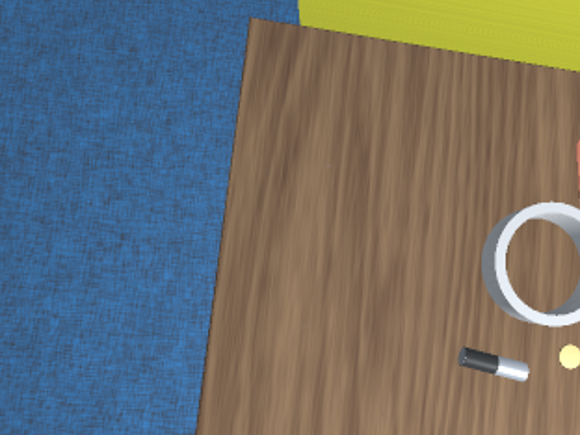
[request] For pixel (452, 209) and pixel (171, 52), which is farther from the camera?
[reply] pixel (171, 52)
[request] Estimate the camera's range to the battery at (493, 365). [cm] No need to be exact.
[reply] 24 centimetres
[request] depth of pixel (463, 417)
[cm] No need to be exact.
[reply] 25 centimetres
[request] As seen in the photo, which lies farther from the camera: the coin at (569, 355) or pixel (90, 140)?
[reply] pixel (90, 140)
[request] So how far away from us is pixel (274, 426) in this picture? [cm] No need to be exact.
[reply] 26 centimetres
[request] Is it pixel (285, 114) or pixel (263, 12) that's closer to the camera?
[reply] pixel (285, 114)
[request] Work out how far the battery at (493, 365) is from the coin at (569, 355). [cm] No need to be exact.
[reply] 7 centimetres
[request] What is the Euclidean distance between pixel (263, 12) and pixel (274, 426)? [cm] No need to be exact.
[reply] 119 centimetres
